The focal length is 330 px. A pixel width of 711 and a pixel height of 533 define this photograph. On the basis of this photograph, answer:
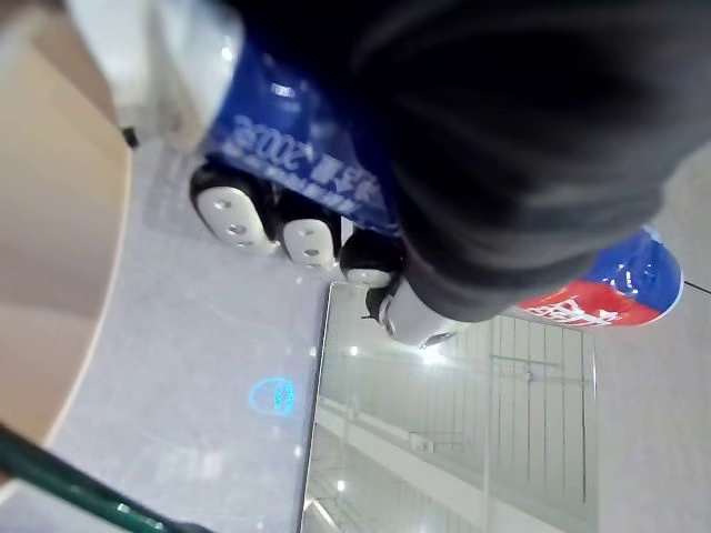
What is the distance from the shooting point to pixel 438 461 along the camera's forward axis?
0.475m

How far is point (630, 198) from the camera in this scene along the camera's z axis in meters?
0.067

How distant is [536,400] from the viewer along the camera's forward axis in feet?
1.801

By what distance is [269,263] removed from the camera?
0.409 metres

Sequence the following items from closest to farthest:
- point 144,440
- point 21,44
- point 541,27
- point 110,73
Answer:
point 541,27 → point 110,73 → point 21,44 → point 144,440

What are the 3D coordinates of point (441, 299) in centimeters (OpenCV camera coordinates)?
(2.2, 0.6, 9.8)

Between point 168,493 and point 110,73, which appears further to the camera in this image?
point 168,493

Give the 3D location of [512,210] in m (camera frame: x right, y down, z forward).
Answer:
(0.031, -0.014, 0.070)

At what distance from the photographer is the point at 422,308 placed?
106 millimetres

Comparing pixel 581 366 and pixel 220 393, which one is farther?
pixel 581 366

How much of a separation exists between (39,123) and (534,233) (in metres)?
0.234

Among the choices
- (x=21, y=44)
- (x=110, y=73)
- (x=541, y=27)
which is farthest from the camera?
(x=21, y=44)

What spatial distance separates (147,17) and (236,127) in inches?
0.95

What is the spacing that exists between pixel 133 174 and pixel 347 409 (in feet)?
1.175

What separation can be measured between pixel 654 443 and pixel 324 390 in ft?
2.028

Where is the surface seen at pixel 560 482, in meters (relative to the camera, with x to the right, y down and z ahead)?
(0.314, 0.326, 0.547)

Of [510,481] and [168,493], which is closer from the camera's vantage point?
[168,493]

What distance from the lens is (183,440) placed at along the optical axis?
13.64 inches

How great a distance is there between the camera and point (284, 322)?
0.410 m

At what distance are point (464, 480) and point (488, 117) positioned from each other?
0.543 m

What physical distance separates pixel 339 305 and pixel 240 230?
33.8 centimetres

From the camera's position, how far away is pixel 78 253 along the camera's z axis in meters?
0.194

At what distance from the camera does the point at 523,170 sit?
0.064 meters
